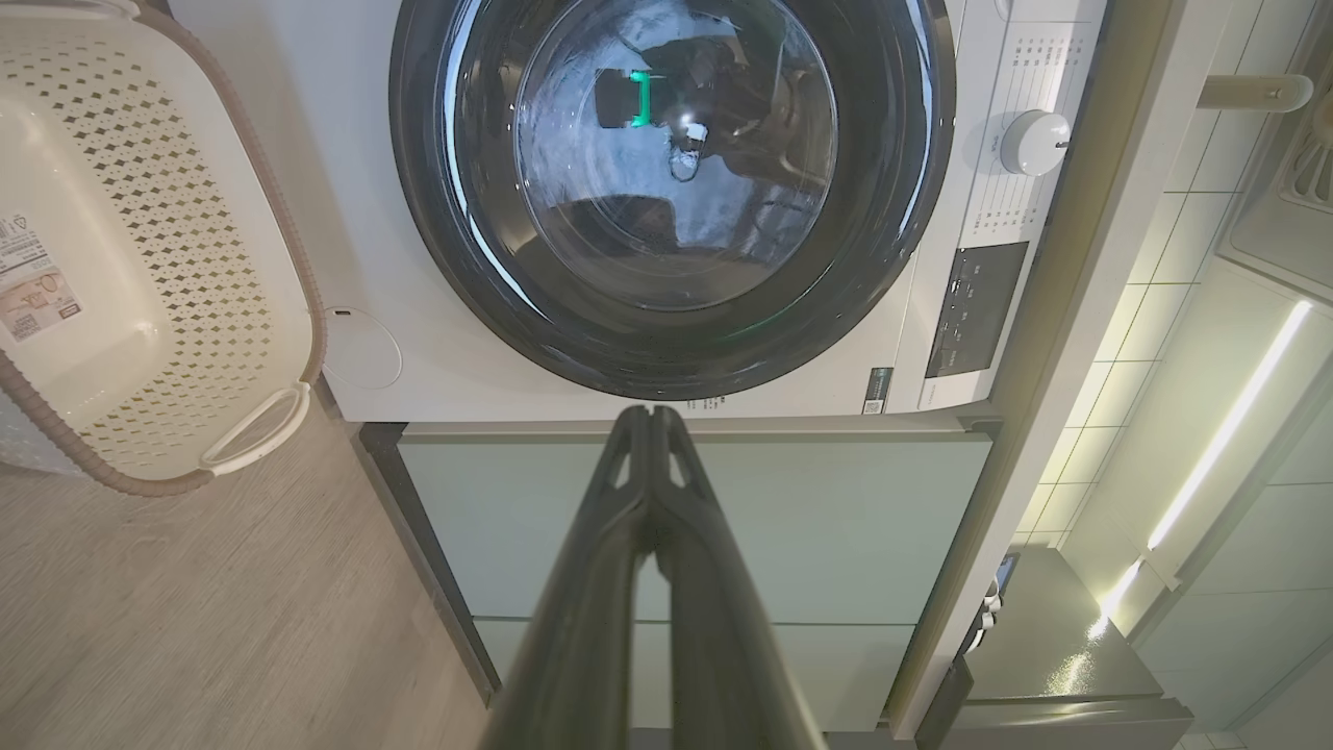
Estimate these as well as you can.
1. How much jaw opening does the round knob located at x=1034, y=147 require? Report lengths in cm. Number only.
5.6
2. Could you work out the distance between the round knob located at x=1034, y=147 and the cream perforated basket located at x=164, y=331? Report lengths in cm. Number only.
80.2
